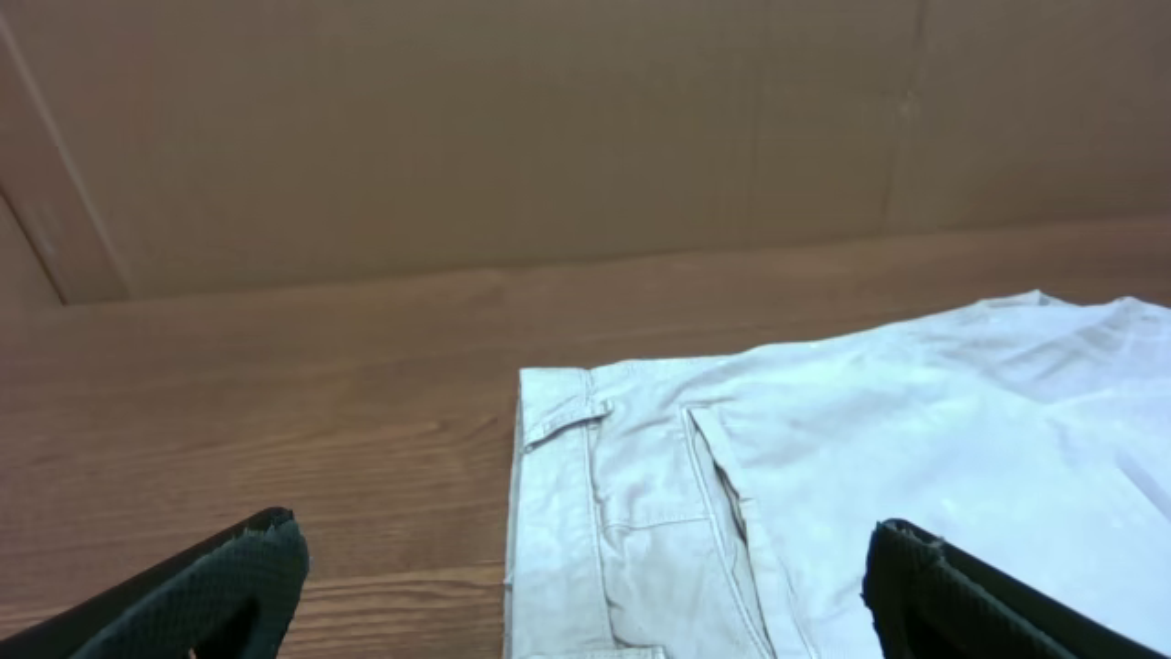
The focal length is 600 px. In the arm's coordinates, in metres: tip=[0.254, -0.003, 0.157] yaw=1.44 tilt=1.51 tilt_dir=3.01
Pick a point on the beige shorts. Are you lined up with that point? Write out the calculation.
Beige shorts: pixel (714, 469)
Going straight down, the gripper lands: below the image
Error right in the image: about 0.062 m
Error up in the image: about 0.183 m
Image right, in the arm's axes = (cos(yaw), sin(yaw)) = (cos(1.44), sin(1.44)) = (0.130, 0.991)
Image up, in the arm's axes = (-sin(yaw), cos(yaw)) = (-0.991, 0.130)
Move = error right * image right + error up * image up = 0.062 * (0.130, 0.991) + 0.183 * (-0.991, 0.130) = (-0.173, 0.085) m
New position = tip + move = (0.254, -0.003) + (-0.173, 0.085) = (0.081, 0.082) m
Length of the move = sqrt((-0.173)^2 + 0.085^2) = 0.193 m
Lined up (within 0.02 m)? 0.193 >= 0.02, so no
